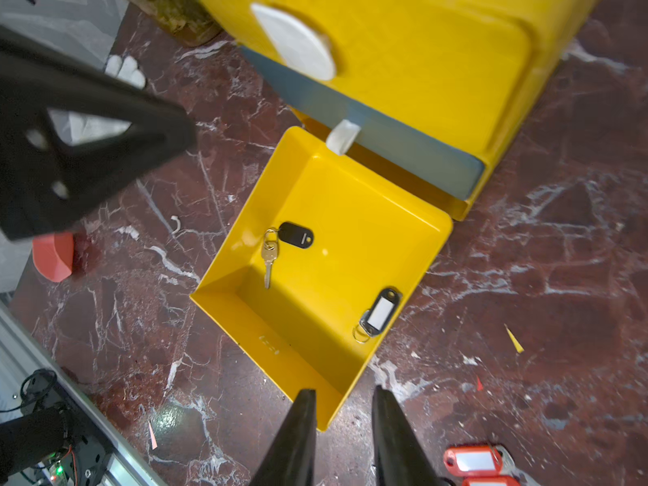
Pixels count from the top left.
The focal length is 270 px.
Tell the distance of the fingers tips to the yellow box seen at [380, 231]. Reply in plain English.
Answer:
It's 8.3 inches.
